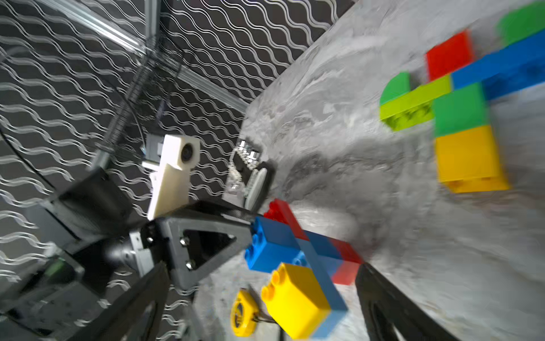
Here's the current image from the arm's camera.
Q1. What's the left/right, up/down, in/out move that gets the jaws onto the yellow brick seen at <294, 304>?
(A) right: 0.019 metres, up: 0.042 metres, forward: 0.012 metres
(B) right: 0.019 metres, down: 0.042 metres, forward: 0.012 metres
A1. B

